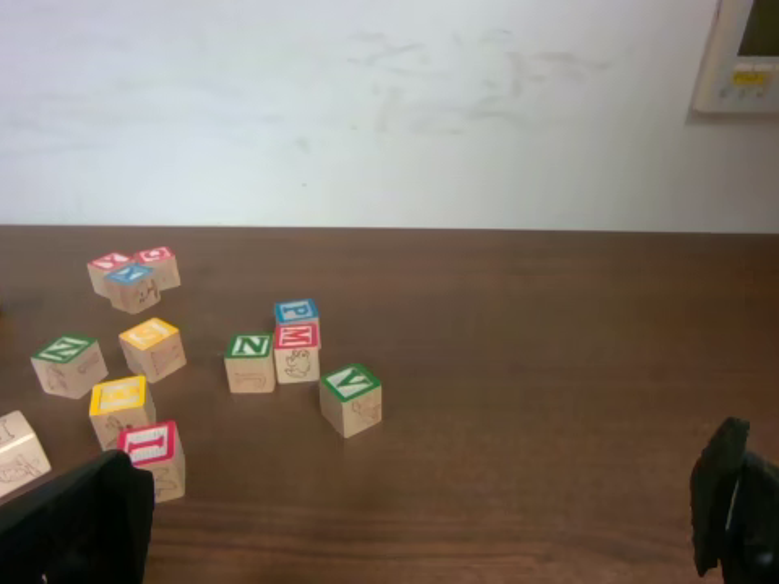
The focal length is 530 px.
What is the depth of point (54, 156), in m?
0.584
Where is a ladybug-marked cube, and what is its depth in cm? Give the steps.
Position in the image: (68, 364)
Edge pixels: (59, 337), (82, 396)
Size in pixels = √((82 - 59)² + (396 - 337)²) = 63 px
True size ≈ 4.4 cm
Distance from the camera = focal length · true size / size in pixels = 530 · 4.4 / 63 = 37.0 cm
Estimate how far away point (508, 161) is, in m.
0.593
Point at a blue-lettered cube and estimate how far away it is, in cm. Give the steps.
Position in the image: (130, 284)
Edge pixels: (125, 266), (140, 311)
Size in pixels = √((140 - 125)² + (311 - 266)²) = 47 px
True size ≈ 4.1 cm
Distance from the camera = focal length · true size / size in pixels = 530 · 4.1 / 47 = 46.2 cm
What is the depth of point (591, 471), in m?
0.314
